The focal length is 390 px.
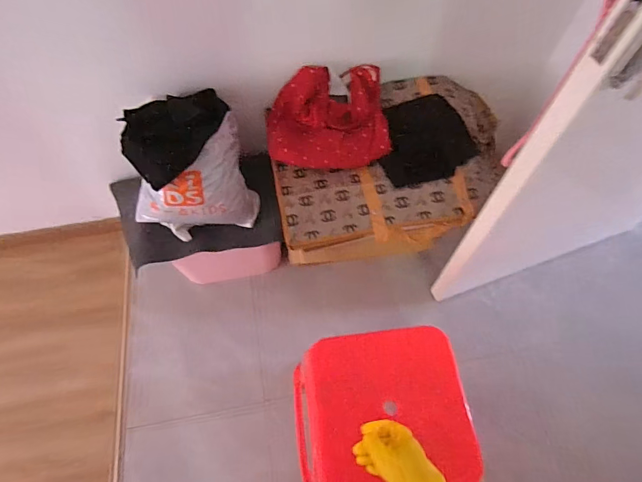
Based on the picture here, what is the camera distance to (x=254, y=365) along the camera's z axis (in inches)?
50.39

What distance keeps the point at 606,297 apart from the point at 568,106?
3.695 ft

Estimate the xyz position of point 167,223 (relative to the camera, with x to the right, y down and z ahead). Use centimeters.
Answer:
(-44.2, -5.0, 112.4)

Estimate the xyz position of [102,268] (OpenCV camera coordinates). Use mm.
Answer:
(-926, 116, 1656)

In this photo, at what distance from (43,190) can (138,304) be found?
67.3cm

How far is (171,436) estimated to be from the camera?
1.167 metres

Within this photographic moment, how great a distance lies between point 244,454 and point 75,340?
101.6cm

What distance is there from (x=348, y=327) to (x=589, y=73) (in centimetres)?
100.9

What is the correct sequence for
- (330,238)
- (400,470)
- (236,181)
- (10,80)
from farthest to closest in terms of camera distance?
(10,80) → (236,181) → (330,238) → (400,470)

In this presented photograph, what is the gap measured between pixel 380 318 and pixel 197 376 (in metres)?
0.629

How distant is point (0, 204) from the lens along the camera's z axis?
1446 millimetres

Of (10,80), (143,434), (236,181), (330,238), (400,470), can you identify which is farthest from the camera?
(10,80)

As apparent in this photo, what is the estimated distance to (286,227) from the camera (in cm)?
94.7

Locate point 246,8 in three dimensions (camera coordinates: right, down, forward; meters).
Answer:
(-0.244, -0.757, 1.268)

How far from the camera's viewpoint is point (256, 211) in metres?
1.144

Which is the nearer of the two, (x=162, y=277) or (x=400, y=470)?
(x=400, y=470)

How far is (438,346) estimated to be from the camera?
2.501ft

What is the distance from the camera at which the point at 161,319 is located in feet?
4.138

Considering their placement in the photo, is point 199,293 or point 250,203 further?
point 199,293

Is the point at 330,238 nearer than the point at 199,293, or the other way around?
the point at 330,238

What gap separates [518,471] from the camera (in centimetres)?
110.5

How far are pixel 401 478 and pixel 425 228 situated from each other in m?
0.637

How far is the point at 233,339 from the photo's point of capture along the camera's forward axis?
129.9 cm
